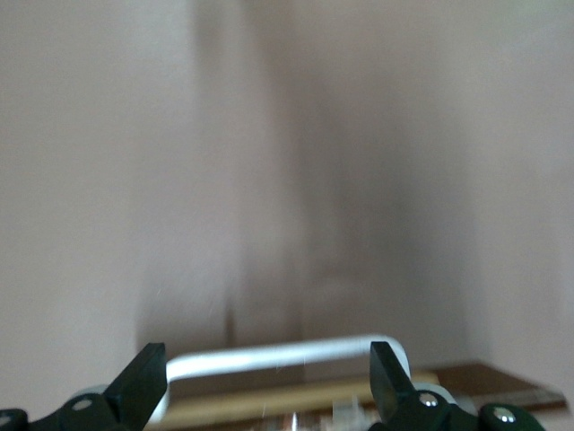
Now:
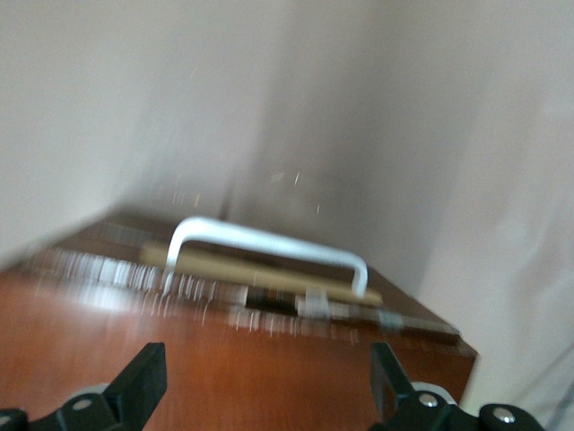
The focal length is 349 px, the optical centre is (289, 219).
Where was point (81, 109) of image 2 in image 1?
[57, 370]
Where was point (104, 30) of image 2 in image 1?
[64, 283]
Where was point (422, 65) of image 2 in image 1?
[393, 184]
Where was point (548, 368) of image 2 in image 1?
out of view
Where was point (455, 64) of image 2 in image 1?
[426, 169]
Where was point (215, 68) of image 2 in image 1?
[182, 274]
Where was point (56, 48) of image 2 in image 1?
[22, 317]
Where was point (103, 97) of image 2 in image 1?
[77, 348]
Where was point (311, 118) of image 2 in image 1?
[298, 284]
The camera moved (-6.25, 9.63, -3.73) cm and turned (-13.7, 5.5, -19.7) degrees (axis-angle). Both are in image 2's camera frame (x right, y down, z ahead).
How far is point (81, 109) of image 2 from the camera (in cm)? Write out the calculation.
In image 1: (57, 370)
Lens distortion: small
With the camera's turn undone = (57, 370) rotated by (13.7, -5.5, 19.7) degrees = (-7, 195)
Parallax in x = -7 - 81 = -88 px
Pixels from centre = -7 - 289 = -296 px
Depth = (focal length * move right - pixels from centre * move ahead) / parallax = (349 * (-6.25) - (-296) * (-3.73)) / (-88) = (-2181.25 - 1104.08) / (-88) = -3285.33 / (-88) = 37.3 cm
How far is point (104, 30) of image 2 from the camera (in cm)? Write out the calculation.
In image 1: (64, 283)
Lens distortion: small
With the camera's turn undone = (64, 283) rotated by (13.7, -5.5, 19.7) degrees = (16, 110)
Parallax in x = 16 - 104 = -88 px
Pixels from centre = 16 - 289 = -273 px
Depth = (focal length * move right - pixels from centre * move ahead) / parallax = (349 * (-6.25) - (-273) * (-3.73)) / (-88) = (-2181.25 - 1018.29) / (-88) = -3199.54 / (-88) = 36.4 cm
